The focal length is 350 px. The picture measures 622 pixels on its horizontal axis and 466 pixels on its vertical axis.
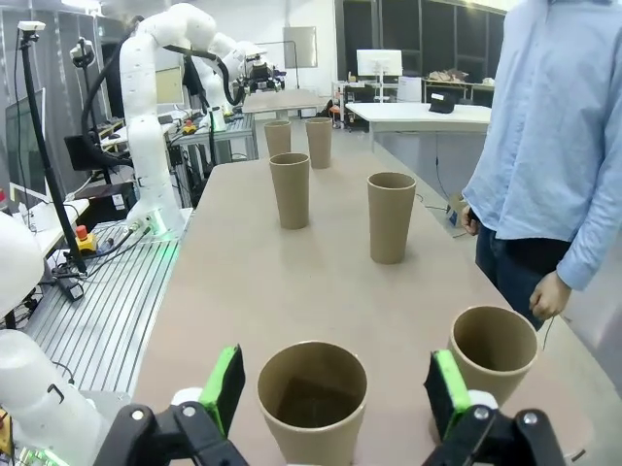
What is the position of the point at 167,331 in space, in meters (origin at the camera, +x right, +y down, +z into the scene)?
(-0.236, 0.143, 0.533)

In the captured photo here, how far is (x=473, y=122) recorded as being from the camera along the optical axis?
1911mm

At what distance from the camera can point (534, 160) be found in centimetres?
58.4

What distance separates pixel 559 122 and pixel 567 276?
298mm

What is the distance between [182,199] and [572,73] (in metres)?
2.727

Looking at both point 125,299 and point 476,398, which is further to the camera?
point 125,299

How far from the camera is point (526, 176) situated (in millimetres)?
605

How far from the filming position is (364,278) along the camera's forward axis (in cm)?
62.7

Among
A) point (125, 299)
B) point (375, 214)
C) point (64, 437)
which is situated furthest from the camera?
point (125, 299)

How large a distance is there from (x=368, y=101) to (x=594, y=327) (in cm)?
446.0

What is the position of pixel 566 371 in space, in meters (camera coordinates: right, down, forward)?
(1.254, 0.620, 1.308)

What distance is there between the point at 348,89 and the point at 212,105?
304.6 cm

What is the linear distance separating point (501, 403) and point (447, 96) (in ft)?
6.989

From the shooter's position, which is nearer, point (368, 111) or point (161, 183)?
point (161, 183)

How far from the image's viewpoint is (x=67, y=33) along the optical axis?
339.0cm

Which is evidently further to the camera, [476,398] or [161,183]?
[161,183]

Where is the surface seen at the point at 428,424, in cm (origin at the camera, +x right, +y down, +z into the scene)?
(14.2, 21.7, 36.7)

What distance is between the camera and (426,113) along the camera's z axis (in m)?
2.053

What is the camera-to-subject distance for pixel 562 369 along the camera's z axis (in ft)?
4.342

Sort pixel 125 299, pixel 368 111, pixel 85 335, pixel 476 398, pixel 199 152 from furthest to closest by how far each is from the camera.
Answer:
pixel 199 152, pixel 368 111, pixel 125 299, pixel 85 335, pixel 476 398

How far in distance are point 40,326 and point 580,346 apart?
231.3cm

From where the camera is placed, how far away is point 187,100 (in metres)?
3.195

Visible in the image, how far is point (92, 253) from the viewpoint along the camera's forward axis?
0.999m
